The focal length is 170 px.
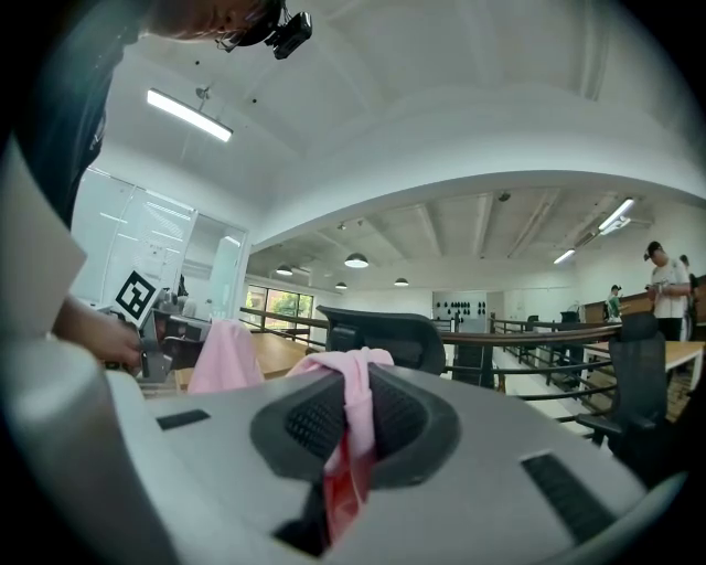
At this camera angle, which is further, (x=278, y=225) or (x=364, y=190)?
(x=278, y=225)

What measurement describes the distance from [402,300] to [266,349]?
6.093 metres

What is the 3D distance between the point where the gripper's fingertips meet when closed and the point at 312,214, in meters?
2.248

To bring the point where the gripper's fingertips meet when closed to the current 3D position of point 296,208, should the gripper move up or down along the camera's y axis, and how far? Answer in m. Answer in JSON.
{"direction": "up", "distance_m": 1.179}

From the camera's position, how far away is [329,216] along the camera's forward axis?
1948 mm

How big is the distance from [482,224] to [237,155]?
6099mm

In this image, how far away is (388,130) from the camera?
5.663ft

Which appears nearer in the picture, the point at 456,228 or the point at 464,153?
the point at 464,153

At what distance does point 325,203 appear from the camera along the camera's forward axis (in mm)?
1972

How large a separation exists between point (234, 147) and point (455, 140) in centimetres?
364.2

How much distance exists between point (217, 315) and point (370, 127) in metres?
4.020

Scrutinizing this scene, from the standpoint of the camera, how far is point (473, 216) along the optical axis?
3.946 metres

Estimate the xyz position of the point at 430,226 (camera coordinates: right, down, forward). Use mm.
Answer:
(2195, -1622, 4657)

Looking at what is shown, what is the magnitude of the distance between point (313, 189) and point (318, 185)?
89 mm

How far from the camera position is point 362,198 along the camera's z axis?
166.0 centimetres

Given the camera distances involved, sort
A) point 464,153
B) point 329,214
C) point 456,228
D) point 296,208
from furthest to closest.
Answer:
point 456,228 > point 296,208 > point 329,214 > point 464,153

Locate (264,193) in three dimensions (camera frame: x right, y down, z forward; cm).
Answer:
(-203.0, -188.6, 309.4)

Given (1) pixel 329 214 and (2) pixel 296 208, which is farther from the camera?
(2) pixel 296 208

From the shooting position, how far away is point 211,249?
98.83 inches

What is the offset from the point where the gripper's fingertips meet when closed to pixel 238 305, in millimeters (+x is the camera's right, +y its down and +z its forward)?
(-2180, 398, 2559)

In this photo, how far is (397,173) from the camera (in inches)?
58.60

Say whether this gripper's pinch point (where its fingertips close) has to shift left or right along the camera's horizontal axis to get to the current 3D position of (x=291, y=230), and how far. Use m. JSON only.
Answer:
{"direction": "left", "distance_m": 0.985}

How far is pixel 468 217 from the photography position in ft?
13.325

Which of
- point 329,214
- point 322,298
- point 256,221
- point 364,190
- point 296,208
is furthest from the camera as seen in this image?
point 322,298

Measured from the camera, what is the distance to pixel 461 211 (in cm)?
384.2

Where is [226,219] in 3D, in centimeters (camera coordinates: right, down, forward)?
(-244.7, -114.9, 253.3)

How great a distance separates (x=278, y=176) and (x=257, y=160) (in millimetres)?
603
